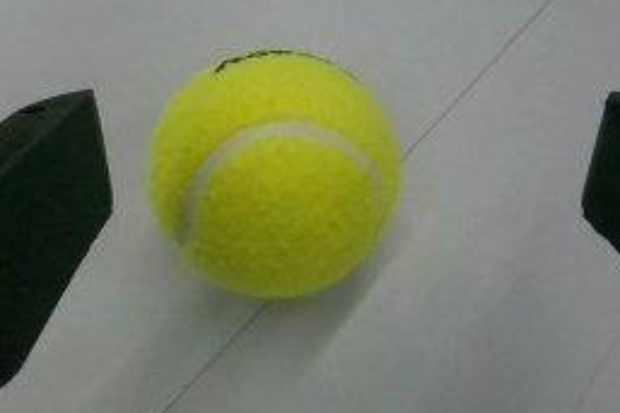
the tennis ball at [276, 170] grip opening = 6 cm
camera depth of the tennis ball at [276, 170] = 11 cm
